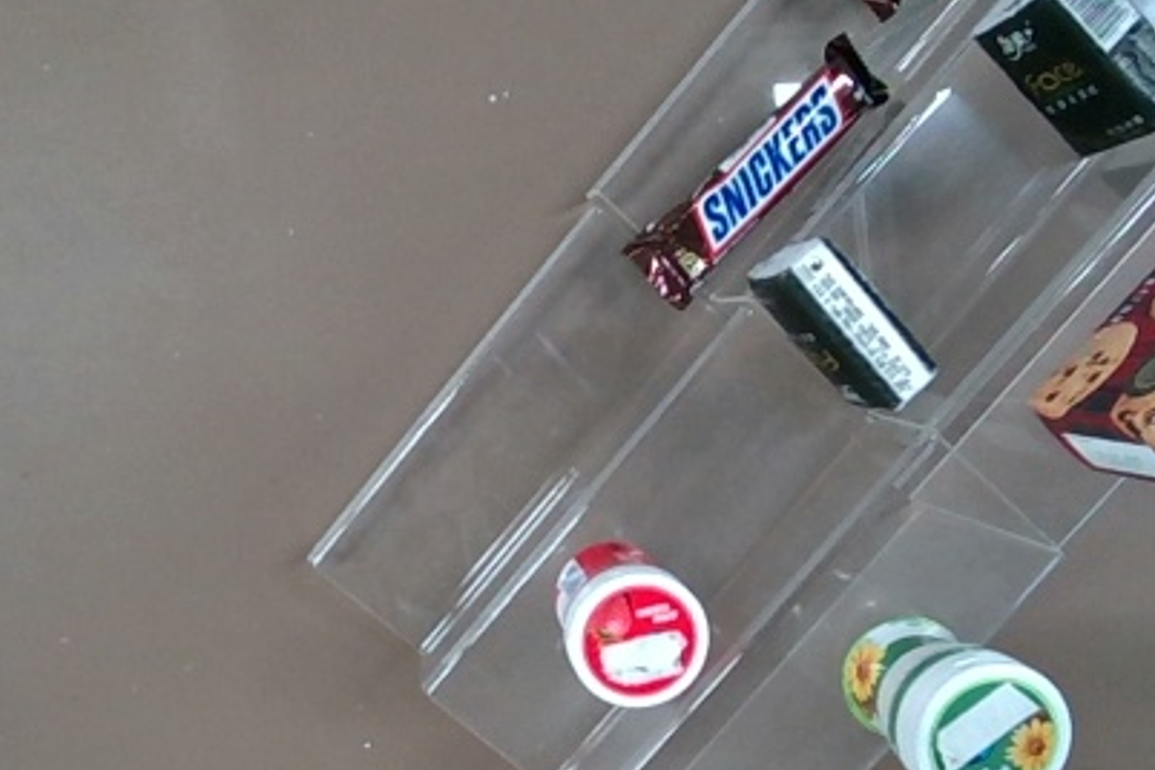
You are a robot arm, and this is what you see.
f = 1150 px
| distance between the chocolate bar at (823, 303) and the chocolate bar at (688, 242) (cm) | 10.0 |
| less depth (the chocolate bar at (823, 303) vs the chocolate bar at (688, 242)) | chocolate bar at (823, 303) |
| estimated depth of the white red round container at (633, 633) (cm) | 40.0 |
